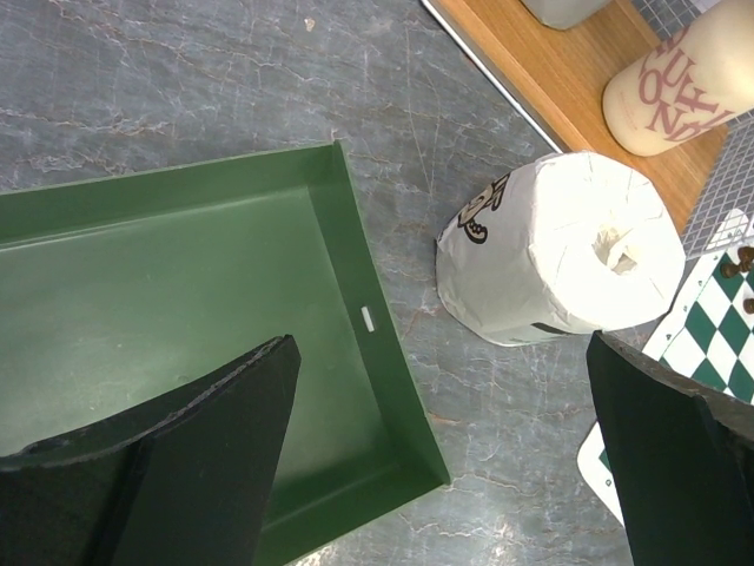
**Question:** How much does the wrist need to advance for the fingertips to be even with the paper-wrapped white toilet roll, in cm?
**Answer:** 9.3 cm

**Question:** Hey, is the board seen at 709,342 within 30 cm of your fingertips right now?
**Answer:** no

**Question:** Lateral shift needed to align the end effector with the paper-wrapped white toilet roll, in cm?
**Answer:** right by 5.7 cm

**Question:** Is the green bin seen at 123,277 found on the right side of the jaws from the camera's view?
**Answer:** no

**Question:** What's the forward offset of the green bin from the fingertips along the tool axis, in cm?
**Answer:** 8.5 cm

